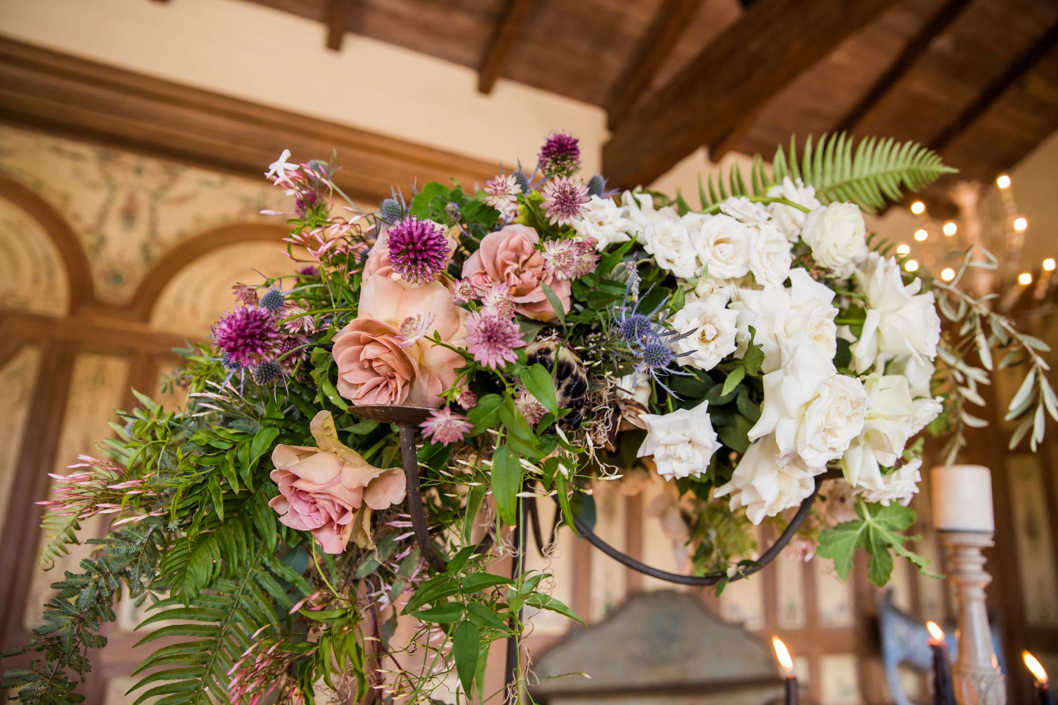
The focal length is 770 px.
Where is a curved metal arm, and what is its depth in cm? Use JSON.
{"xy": [710, 576], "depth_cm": 64.8}
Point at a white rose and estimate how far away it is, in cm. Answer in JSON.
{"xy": [810, 408], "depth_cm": 53.1}
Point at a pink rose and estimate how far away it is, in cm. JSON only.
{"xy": [331, 488], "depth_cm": 49.8}
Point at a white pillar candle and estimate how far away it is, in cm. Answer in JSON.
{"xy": [963, 499], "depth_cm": 86.3}
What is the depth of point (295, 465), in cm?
49.9
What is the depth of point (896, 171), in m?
0.756
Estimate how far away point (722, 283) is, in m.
0.612
